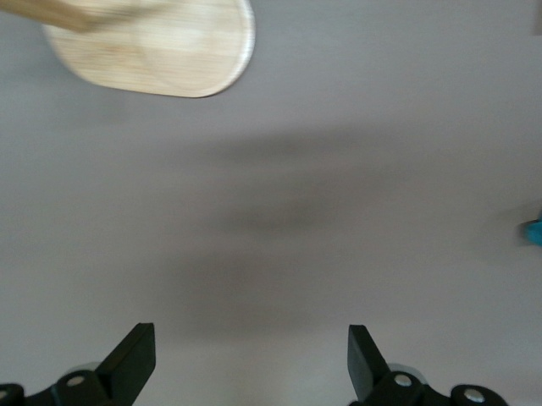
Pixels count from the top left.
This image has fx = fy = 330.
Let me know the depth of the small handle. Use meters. 0.299 m.
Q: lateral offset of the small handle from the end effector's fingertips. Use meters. Left: 0.188 m.
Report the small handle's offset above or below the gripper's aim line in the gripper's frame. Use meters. Up: 0.227 m.
